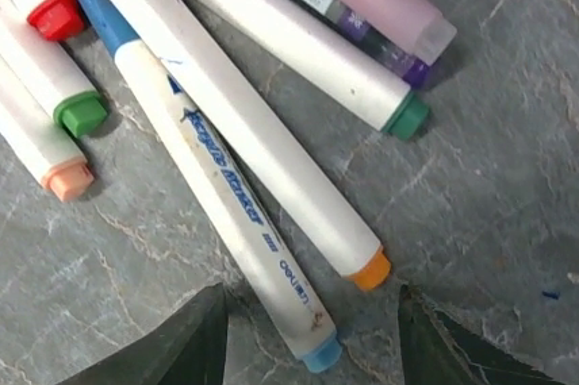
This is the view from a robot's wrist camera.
### sideways offset the blue cap at pixel column 117, row 33 vs gripper
Use m.
0.047m left

### sideways offset the pink highlighter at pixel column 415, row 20 vs gripper
Use m.
0.022m right

### sideways offset the orange-ended pen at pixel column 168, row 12 vs gripper
Use m.
0.033m left

### Is the gripper going to be short of the pink highlighter even after moving 0.05m in the direction it points? Return a boolean.
False

